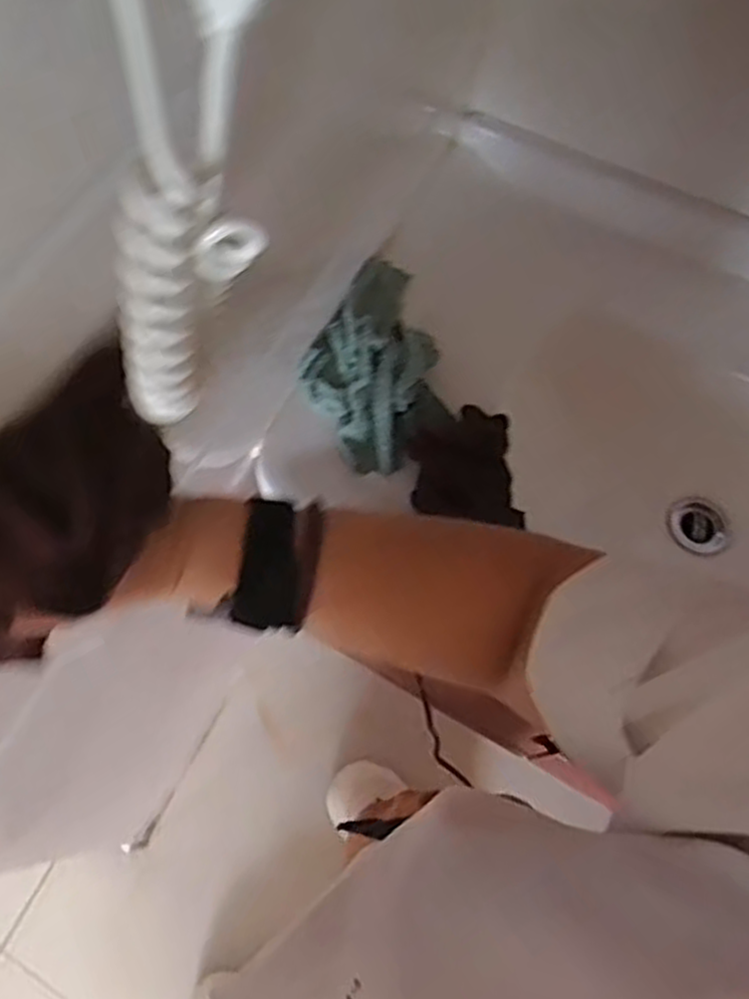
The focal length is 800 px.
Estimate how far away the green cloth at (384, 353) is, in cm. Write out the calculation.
Endpoints: (376, 257), (388, 476)
Real size ≈ 20.0 cm
Apparent size = √((388 - 376)² + (476 - 257)²) = 219 px
Distance from the camera = focal length · real size / apparent size = 800 · 20.0 / 219 = 73.1 cm
